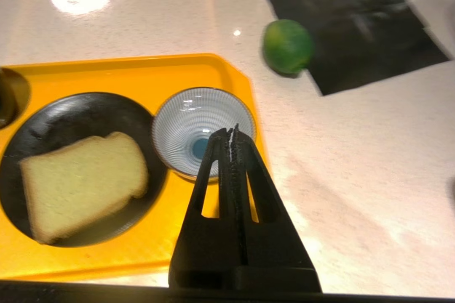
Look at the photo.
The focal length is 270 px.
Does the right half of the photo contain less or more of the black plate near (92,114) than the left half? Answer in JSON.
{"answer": "less"}
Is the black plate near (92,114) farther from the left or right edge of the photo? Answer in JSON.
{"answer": "right"}
